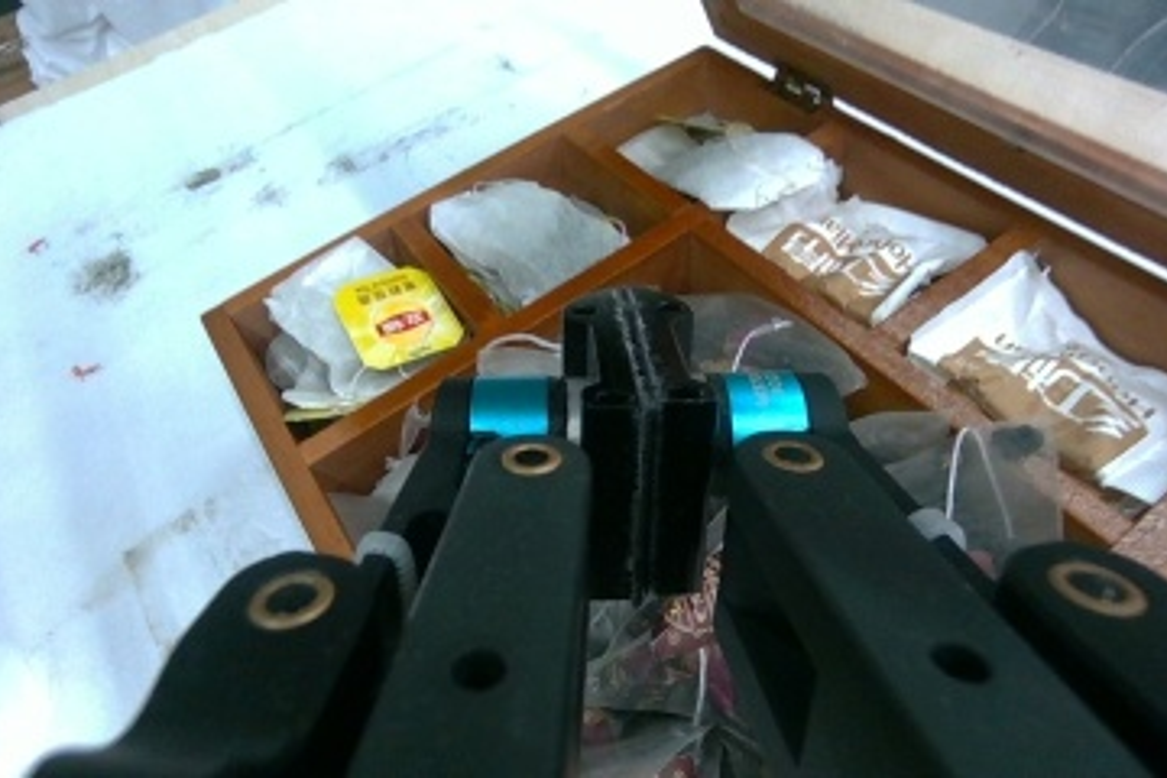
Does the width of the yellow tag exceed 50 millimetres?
no
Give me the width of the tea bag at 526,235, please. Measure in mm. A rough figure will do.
38 millimetres
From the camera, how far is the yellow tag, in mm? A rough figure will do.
191 millimetres
